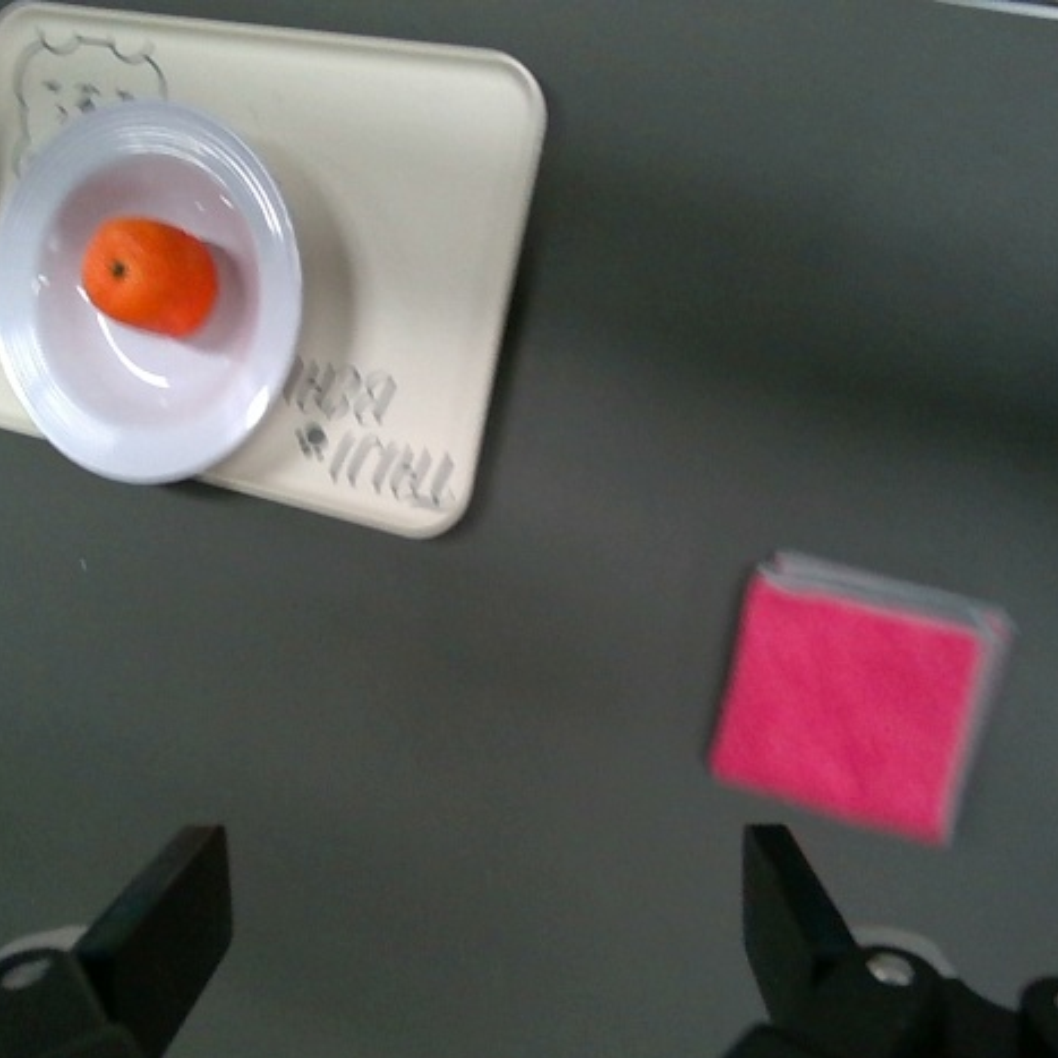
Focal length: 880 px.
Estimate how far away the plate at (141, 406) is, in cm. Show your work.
True size ~ 23.3 cm
Opposite edges: (144, 103), (144, 481)
Size in pixels = 481 - 103 = 378 px
Depth = focal length * true size / size in pixels = 880 * 23.3 / 378 = 54.2 cm
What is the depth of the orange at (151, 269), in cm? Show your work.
True size ~ 5.9 cm
Opposite edges: (135, 324), (165, 224)
Size in pixels = sqrt((165 - 135)**2 + (324 - 224)**2) = 104 px
Depth = focal length * true size / size in pixels = 880 * 5.9 / 104 = 49.9 cm
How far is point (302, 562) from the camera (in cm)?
54.5
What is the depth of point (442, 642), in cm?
52.3
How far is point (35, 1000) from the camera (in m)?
0.10
